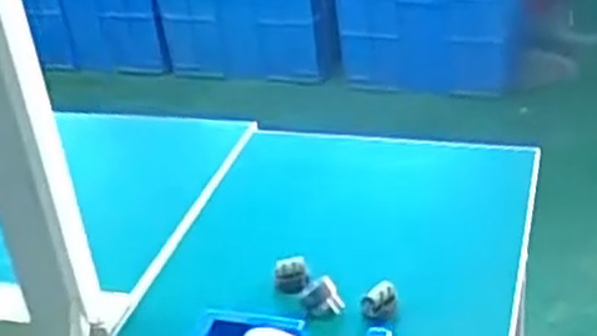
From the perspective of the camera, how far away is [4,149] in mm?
675

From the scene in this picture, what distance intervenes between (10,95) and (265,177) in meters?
0.32

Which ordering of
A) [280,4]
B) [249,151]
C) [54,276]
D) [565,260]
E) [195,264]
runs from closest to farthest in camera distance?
[54,276] → [195,264] → [249,151] → [565,260] → [280,4]

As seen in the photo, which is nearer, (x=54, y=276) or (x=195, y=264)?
(x=54, y=276)

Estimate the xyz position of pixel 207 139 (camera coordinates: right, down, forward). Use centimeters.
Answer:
(-9.7, -3.1, 104.5)

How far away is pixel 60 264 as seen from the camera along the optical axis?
70.2cm

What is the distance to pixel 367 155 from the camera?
0.94 meters

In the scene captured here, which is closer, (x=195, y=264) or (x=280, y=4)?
(x=195, y=264)

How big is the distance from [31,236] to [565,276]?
129.0cm

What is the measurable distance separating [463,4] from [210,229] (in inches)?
69.00

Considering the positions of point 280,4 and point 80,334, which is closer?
point 80,334

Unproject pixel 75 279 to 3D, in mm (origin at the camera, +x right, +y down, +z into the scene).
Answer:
(-160, 81, 708)

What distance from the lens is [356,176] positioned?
3.069ft

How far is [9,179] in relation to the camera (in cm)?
68.7

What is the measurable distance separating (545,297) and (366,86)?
1.23 metres

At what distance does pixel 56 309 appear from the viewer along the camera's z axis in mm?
732

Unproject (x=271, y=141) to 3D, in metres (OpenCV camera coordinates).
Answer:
(-0.025, -0.026, 0.935)

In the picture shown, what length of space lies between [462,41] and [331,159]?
5.522 feet

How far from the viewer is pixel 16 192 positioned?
2.258ft

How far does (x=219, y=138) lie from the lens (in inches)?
41.07

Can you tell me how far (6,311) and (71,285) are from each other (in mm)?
83

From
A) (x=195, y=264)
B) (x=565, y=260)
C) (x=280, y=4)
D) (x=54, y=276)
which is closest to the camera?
(x=54, y=276)

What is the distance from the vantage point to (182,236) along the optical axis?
822mm
